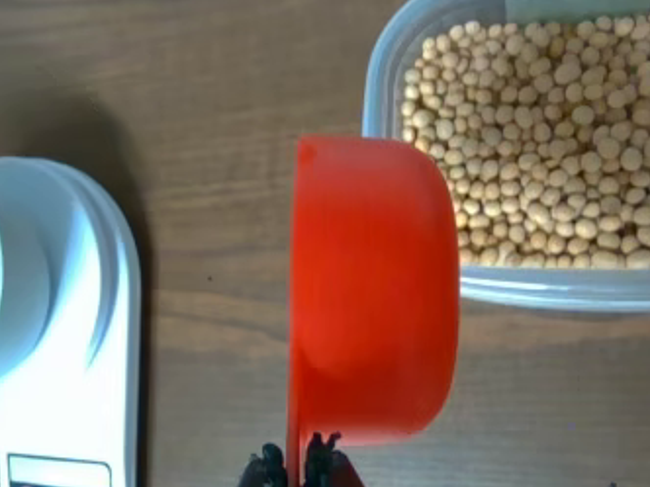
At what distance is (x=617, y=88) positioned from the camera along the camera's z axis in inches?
9.02

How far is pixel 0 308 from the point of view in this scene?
261 millimetres

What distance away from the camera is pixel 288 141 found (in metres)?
0.325

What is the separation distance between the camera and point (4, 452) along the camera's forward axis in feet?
1.054

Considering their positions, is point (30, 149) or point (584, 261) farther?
point (30, 149)

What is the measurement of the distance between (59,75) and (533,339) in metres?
0.304

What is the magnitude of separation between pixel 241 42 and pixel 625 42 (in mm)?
189

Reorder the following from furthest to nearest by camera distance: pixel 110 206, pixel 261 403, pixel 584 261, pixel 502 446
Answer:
pixel 110 206 > pixel 261 403 > pixel 502 446 > pixel 584 261

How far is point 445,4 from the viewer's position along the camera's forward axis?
23.9 centimetres

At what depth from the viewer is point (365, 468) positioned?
28.6 centimetres

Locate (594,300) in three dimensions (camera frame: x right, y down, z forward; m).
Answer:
(0.085, 0.018, 0.207)

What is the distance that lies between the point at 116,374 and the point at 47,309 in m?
0.046

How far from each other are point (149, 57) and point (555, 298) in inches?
10.22

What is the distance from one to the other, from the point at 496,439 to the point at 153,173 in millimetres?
220

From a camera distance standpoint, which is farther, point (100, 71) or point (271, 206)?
point (100, 71)

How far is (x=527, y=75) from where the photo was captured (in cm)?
24.0

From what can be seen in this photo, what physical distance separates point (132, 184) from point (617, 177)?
24.1 cm

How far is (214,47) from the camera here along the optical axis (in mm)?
347

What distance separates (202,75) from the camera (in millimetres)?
347

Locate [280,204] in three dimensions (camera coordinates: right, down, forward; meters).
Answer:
(-0.023, -0.019, 0.320)

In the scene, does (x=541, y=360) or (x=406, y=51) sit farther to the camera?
(x=541, y=360)

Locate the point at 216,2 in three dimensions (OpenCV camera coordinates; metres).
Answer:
(-0.060, -0.132, 0.352)

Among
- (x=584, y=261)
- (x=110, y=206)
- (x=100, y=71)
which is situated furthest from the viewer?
(x=100, y=71)
